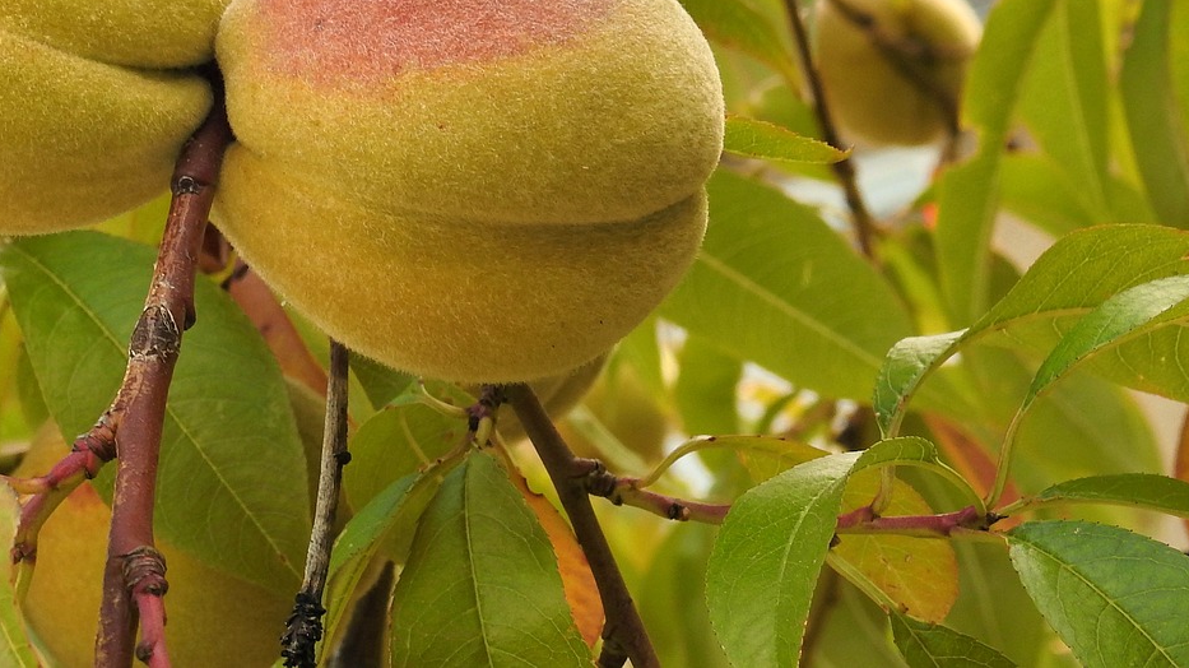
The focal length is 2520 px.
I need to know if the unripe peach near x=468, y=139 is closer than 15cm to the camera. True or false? False.
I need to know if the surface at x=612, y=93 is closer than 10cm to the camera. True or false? False.
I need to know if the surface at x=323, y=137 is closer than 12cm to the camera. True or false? False.
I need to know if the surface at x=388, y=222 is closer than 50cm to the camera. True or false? True.
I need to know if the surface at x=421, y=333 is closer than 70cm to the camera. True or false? True.
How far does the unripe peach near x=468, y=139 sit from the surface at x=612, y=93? They're about 0.7in apart.
